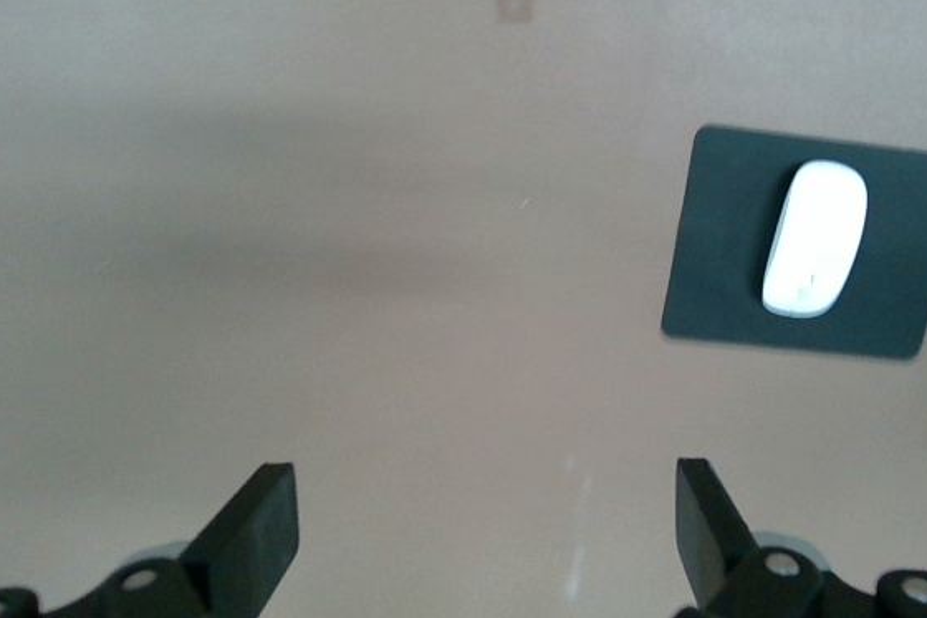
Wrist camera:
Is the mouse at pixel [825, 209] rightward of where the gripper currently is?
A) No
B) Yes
B) Yes
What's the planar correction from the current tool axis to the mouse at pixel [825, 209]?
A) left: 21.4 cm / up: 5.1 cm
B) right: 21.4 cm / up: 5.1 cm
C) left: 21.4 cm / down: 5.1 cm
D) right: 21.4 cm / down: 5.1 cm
B) right: 21.4 cm / up: 5.1 cm
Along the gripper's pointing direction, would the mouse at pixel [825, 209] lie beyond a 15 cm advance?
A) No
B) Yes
B) Yes
